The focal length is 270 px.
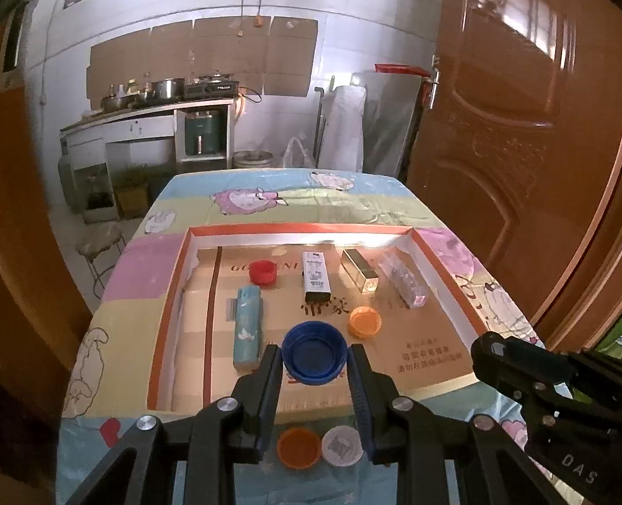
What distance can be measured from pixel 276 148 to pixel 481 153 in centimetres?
160.0

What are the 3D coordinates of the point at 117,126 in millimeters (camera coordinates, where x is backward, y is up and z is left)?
(-1195, 789, 1142)

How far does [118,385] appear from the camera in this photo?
0.165 meters

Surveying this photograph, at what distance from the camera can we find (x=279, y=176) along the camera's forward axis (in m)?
0.558

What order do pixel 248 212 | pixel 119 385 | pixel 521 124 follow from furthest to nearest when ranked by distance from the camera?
pixel 521 124 > pixel 248 212 > pixel 119 385

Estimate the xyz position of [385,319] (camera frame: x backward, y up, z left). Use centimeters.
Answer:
(-26.1, -6.6, -7.5)

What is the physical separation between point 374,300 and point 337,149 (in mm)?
1272

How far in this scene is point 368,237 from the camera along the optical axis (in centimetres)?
35.9

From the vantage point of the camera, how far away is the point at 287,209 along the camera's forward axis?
43.6cm

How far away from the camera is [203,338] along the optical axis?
21.7 cm

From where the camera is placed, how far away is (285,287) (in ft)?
0.919

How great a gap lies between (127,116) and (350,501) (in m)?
1.801

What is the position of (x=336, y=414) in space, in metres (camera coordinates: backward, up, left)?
(-0.166, -0.113, -0.018)

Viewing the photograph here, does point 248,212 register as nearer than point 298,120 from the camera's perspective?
Yes

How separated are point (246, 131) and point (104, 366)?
1.969 metres

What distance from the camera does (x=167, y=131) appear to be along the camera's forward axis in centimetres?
133.6

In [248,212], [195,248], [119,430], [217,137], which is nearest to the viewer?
[119,430]

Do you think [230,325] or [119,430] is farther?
[230,325]

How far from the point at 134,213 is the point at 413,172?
5.616ft

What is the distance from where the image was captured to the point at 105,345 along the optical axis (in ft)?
0.624

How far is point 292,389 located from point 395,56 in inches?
93.02

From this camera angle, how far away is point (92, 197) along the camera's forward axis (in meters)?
1.470

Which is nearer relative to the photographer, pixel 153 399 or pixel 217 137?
pixel 153 399
